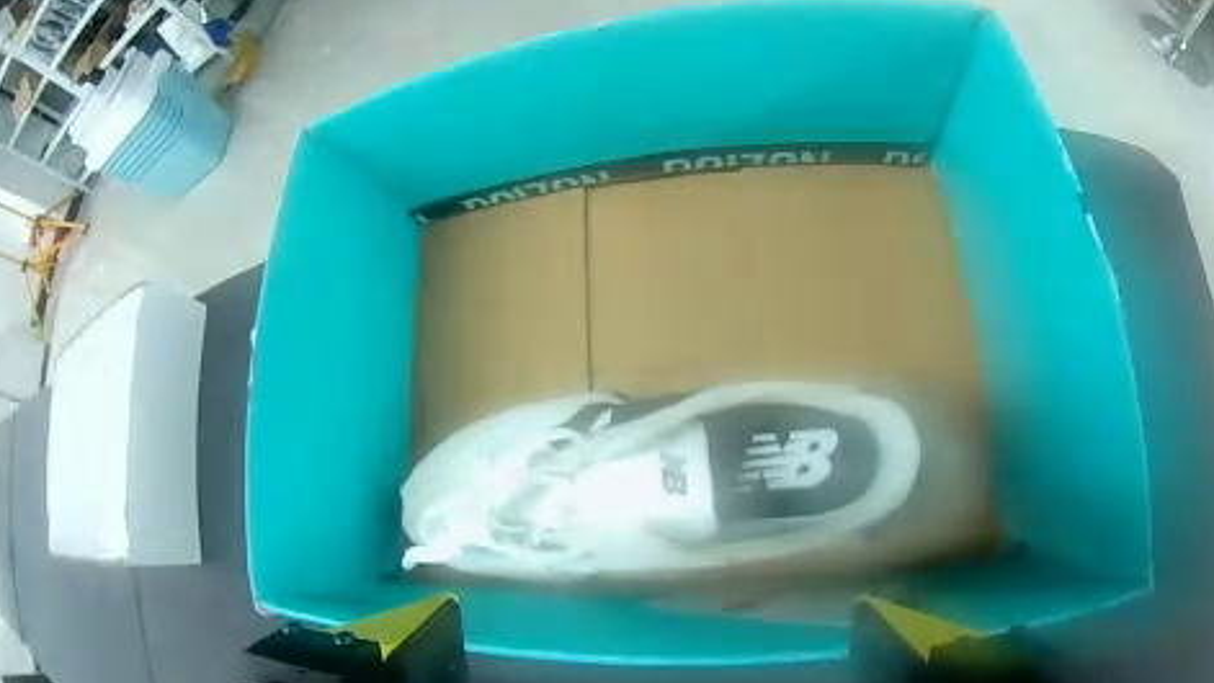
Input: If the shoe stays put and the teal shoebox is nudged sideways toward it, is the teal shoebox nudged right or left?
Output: left
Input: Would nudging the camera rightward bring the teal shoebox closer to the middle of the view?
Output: yes
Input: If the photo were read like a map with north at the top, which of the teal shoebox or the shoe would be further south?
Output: the shoe
